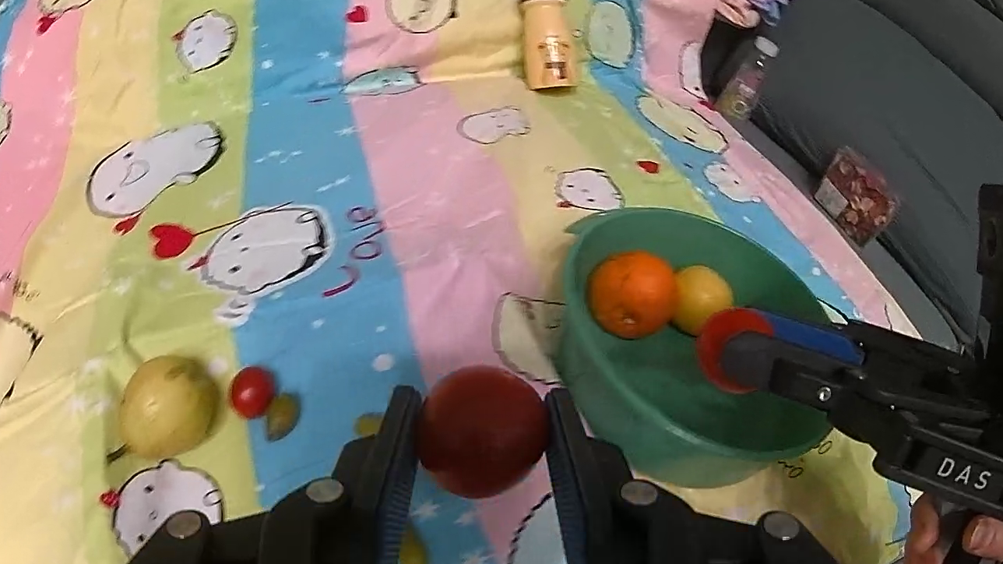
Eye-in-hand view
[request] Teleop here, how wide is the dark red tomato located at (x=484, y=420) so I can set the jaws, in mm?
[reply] Around 30 millimeters
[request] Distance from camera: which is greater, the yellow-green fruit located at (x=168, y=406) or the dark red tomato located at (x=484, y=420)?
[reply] The yellow-green fruit
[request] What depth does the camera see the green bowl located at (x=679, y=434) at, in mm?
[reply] Around 201 millimeters
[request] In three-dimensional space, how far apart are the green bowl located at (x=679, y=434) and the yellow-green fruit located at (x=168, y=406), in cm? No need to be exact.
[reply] Around 26 centimeters
